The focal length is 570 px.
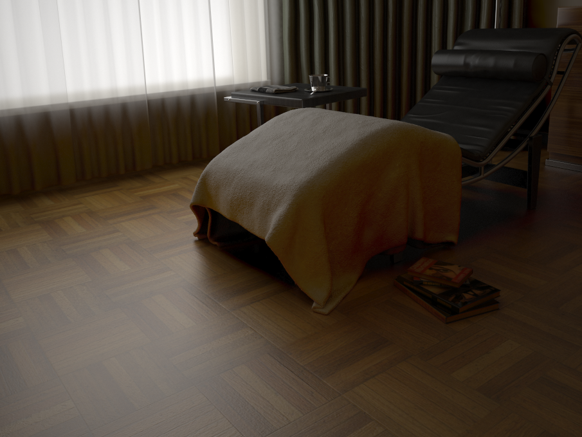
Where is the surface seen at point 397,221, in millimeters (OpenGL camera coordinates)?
(375, -10, -2021)

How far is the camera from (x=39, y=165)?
301 cm

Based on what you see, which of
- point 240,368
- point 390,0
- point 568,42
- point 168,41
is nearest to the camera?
point 240,368

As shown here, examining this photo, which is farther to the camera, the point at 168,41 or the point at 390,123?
the point at 168,41

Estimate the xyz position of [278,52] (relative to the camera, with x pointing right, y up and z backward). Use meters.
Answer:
(-0.09, 1.12, -3.77)

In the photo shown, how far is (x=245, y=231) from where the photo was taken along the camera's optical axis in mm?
2361

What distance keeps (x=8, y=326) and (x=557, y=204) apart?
232cm

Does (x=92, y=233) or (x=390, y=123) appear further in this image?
(x=92, y=233)

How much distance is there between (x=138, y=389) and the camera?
1467 millimetres

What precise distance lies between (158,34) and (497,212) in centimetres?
212

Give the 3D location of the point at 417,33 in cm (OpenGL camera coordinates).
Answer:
(83, 121, -361)

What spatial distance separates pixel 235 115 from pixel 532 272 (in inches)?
87.2

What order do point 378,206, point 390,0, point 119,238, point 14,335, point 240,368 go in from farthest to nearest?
point 390,0 > point 119,238 > point 378,206 > point 14,335 > point 240,368

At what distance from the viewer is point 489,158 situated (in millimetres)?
2362

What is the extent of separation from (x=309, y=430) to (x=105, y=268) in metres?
1.15

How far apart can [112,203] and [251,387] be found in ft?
5.69

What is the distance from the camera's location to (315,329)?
1704 millimetres

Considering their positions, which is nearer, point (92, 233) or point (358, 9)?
point (92, 233)

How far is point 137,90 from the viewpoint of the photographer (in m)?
3.23

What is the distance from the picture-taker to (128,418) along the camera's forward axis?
53.8 inches

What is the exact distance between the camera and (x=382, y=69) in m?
3.67

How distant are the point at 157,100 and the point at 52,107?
23.8 inches

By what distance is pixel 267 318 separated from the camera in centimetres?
177
